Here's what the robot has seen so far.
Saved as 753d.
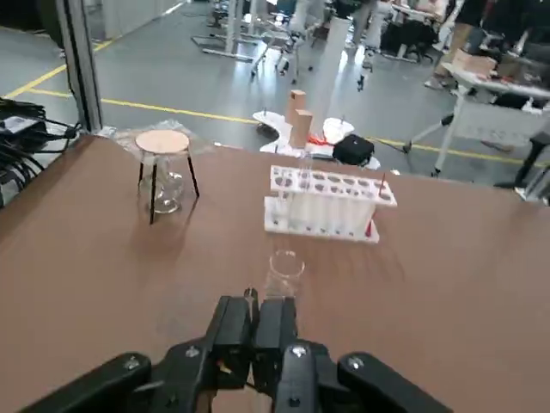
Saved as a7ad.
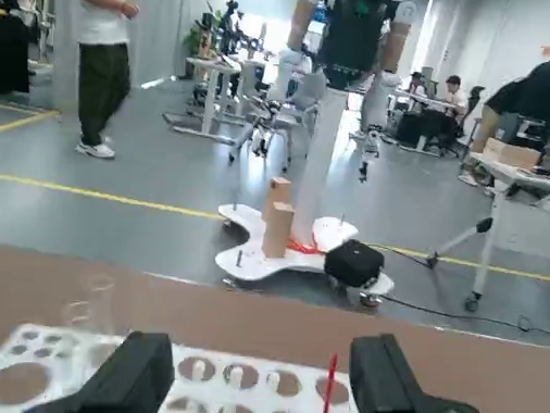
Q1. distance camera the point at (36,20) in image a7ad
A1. About 581 cm from the camera.

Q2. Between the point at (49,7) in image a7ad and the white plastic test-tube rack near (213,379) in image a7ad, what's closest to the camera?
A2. The white plastic test-tube rack near (213,379) in image a7ad is nearer.

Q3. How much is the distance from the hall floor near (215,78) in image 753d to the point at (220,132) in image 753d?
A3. Approximately 132 cm.

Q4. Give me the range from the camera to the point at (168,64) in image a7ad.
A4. Close to 743 cm.

